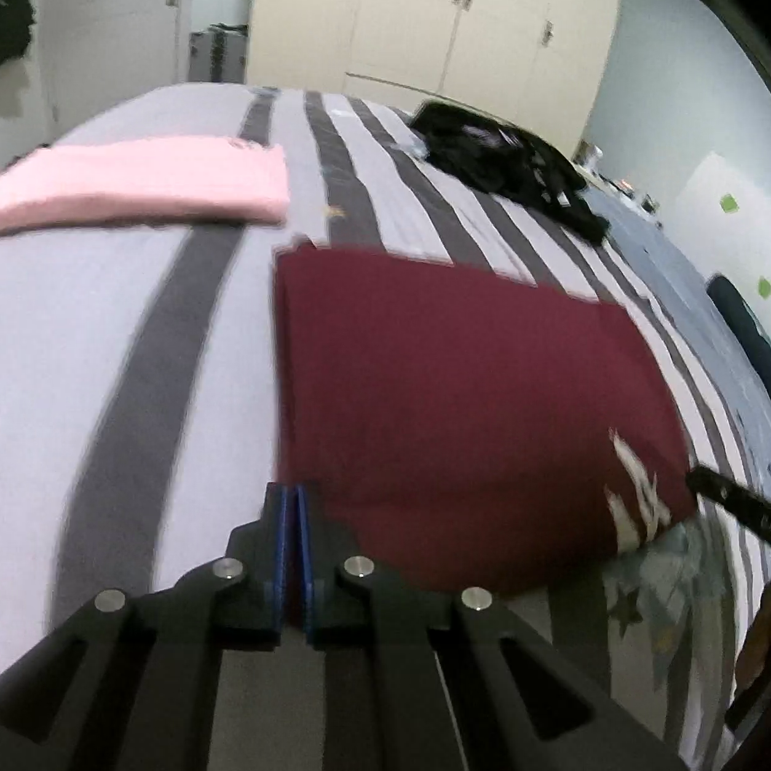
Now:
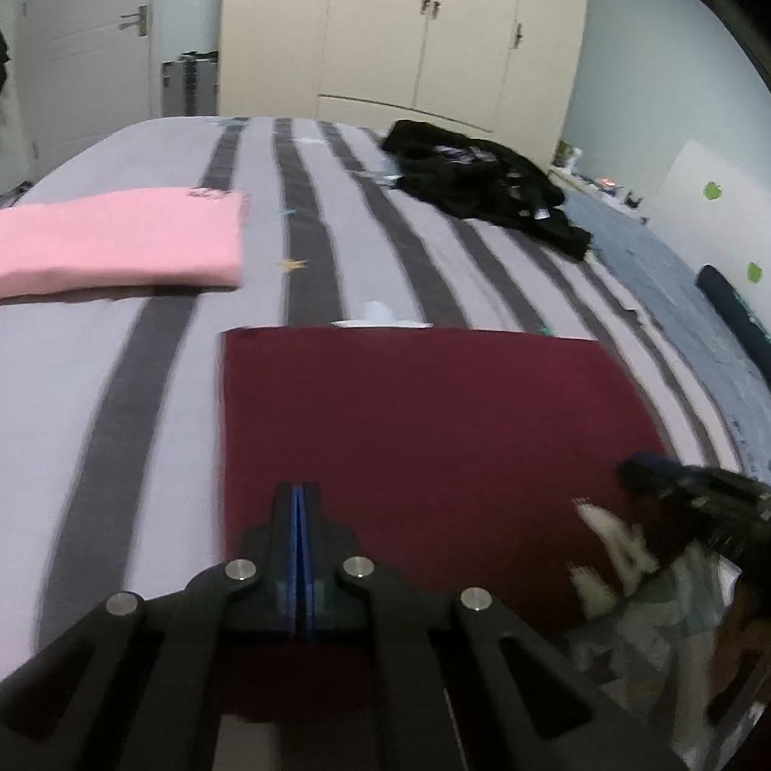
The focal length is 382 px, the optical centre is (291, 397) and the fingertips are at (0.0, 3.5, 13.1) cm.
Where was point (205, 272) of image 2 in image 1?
[251, 207]
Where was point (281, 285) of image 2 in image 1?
[324, 227]
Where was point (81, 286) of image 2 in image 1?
[122, 215]
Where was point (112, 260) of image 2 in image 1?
[156, 191]
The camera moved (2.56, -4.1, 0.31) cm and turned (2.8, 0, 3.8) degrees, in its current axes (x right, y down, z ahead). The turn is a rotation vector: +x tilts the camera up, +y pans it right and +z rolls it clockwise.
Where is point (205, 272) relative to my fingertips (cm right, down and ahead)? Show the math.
Same point in image 1: (251, 207)
Lens distortion: too large to triangulate
Depth: about 27.0 cm
Right of the camera: about -6.4 cm
Down from the camera: about -9.4 cm
From the fingertips = (right, down, depth) - fingertips = (-6.4, -9.4, 27.0) - (0.0, 3.5, 13.1) = (-6.4, -12.9, 13.9) cm
Would closing now pinch that exact spot? no
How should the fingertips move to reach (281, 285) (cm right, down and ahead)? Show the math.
Same point in image 1: (324, 227)
Lens distortion: too large to triangulate
Depth: about 30.2 cm
Right of the camera: about -0.8 cm
Down from the camera: about -9.1 cm
From the fingertips = (right, down, depth) - fingertips = (-0.8, -9.1, 30.2) - (0.0, 3.5, 13.1) = (-0.8, -12.6, 17.1) cm
Would closing now pinch that exact spot? no
